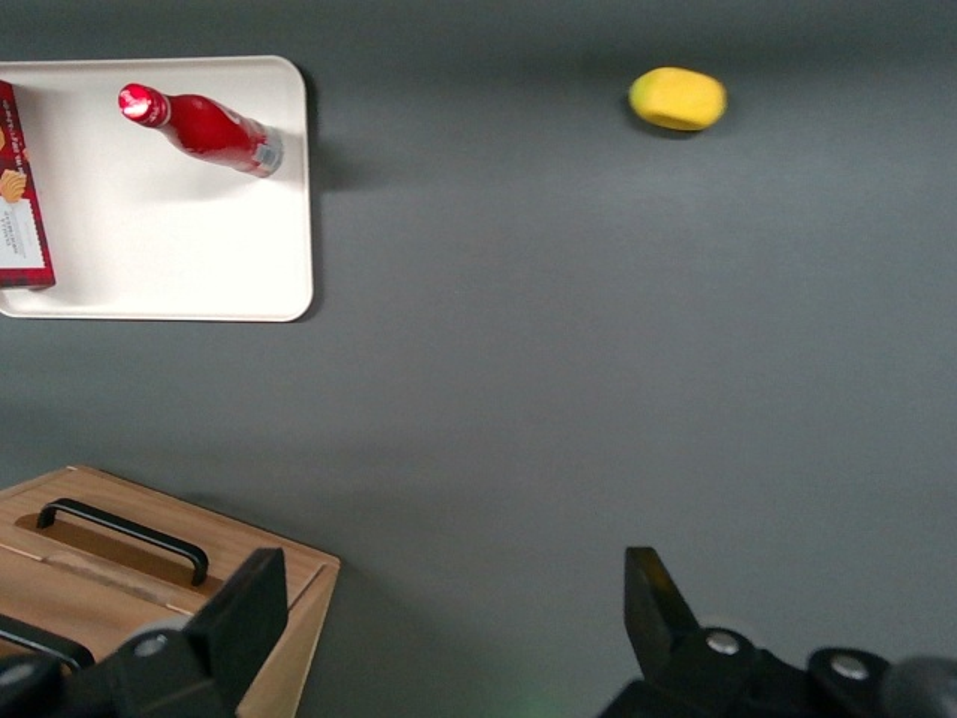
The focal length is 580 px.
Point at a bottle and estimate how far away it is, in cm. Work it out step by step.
Pixel: (204, 127)
Opposite edges: (188, 152), (213, 100)
Size in the image = √((213 - 188)² + (152 - 100)²) = 58 px
Real size ≈ 4.6 cm
Distance from the camera = focal length × real size / size in the image = 580 × 4.6 / 58 = 46.0 cm
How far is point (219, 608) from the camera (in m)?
0.110
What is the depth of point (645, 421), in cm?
60.1
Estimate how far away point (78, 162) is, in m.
0.614
